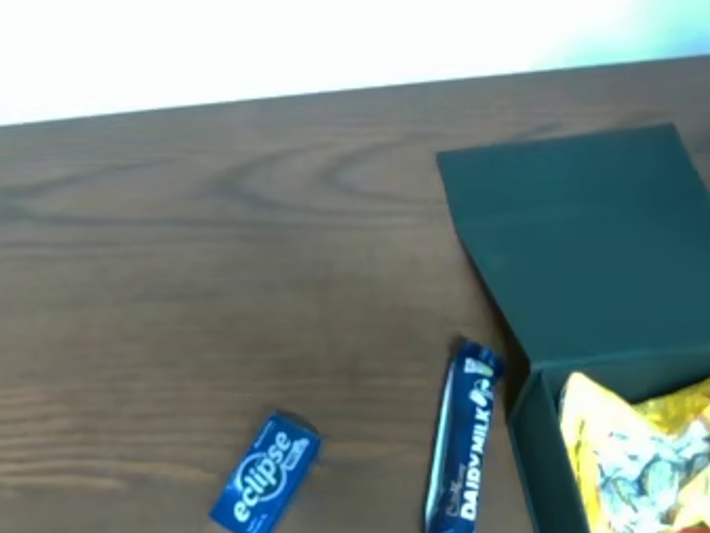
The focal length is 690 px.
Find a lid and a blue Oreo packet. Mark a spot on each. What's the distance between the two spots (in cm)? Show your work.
Lid: at (626, 270), depth ≈ 46.7 cm
Blue Oreo packet: at (266, 477), depth ≈ 43.1 cm
Difference across the image ≈ 27.9 cm
Depth difference = 46.7 - 43.1 = 3.6 cm
Distance = √(difference across the image² + depth difference²) = √(27.9² + 3.6²) = 28.1 cm
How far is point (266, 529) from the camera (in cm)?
41.8
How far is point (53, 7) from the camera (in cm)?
55.6
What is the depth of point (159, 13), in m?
0.566
